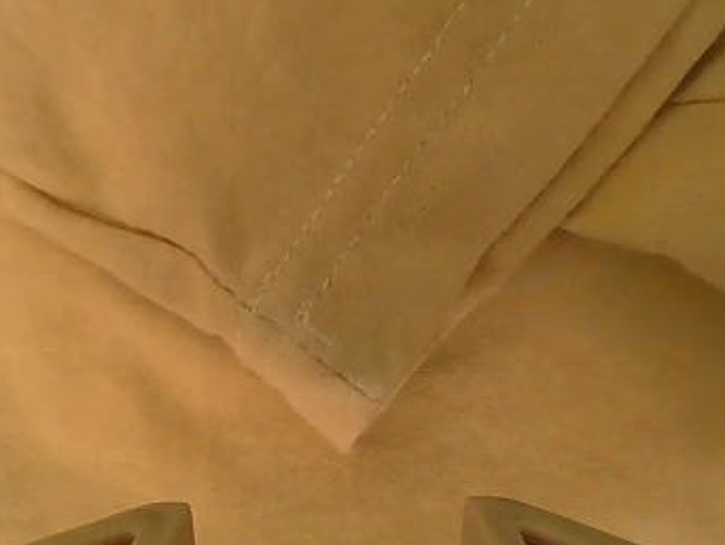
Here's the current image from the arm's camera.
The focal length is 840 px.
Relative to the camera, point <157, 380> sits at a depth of 131 millimetres.
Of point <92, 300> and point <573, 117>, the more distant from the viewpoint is point <92, 300>.
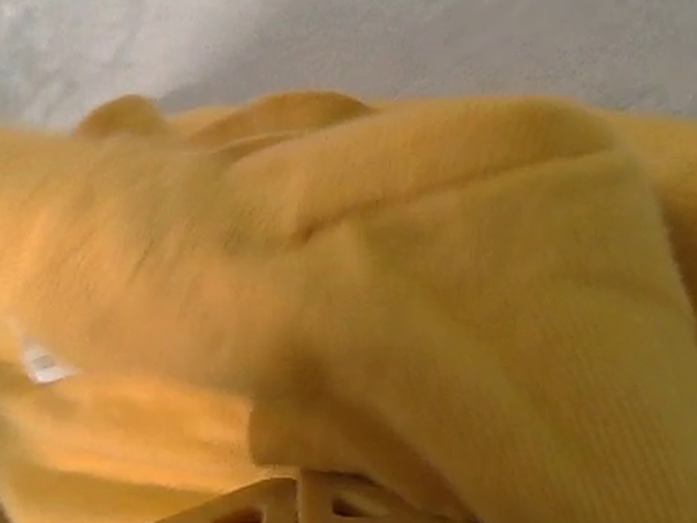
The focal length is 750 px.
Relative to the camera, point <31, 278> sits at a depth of 83 millimetres.
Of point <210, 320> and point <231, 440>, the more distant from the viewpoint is point <231, 440>.
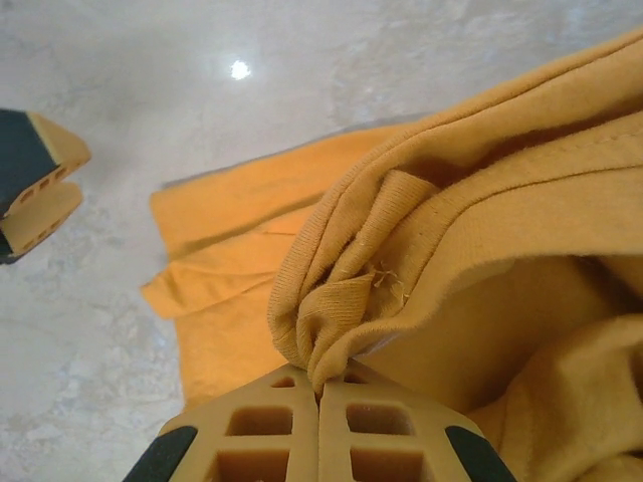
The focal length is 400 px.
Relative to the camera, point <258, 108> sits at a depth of 327 millimetres.
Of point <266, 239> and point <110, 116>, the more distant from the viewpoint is point <110, 116>.
